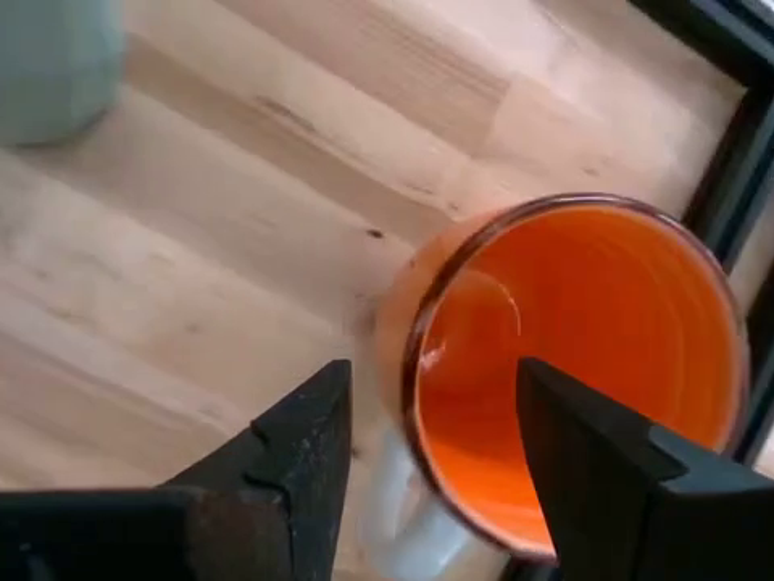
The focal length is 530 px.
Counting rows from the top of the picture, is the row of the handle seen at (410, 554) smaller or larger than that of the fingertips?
larger
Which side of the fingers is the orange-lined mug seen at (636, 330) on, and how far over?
64 millimetres to the right
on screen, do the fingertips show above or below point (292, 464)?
above
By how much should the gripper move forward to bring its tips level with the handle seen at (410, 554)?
76 millimetres
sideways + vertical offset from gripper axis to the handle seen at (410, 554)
2 millimetres to the left / 130 millimetres down
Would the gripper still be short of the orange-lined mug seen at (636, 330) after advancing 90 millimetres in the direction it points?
no
